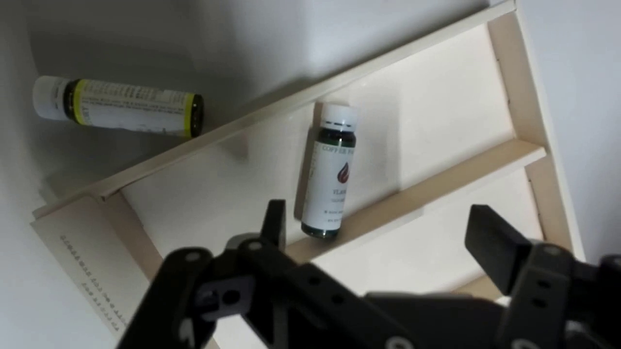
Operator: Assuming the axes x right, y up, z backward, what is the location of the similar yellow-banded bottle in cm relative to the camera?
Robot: (-8.9, 3.4, -17.8)
